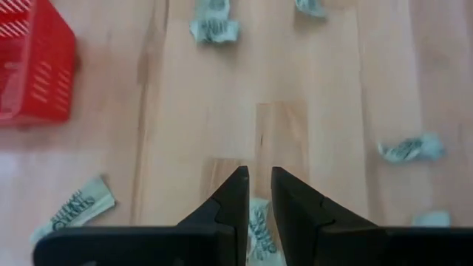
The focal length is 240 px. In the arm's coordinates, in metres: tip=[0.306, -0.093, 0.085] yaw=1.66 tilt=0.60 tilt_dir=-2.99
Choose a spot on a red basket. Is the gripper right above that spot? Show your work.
Red basket: pixel (37, 35)
Spot straight below the gripper: (257, 186)
Offset right in the image ≈ -0.163 m
Offset up in the image ≈ 0.108 m
Image right, in the arm's axes = (cos(yaw), sin(yaw)) = (cos(1.66), sin(1.66)) = (-0.089, 0.996)
Image up, in the arm's axes = (-sin(yaw), cos(yaw)) = (-0.996, -0.089)
Move = offset right × image right + offset up × image up = -0.163 × (-0.089, 0.996) + 0.108 × (-0.996, -0.089) = (-0.093, -0.172) m
Target = tip + move = (0.306, -0.093) + (-0.093, -0.172) = (0.213, -0.265) m
Distance to move = √((-0.093)² + (-0.172)²) = 0.196 m
Lined up (within 0.02 m)? 0.196 ≥ 0.02, so no
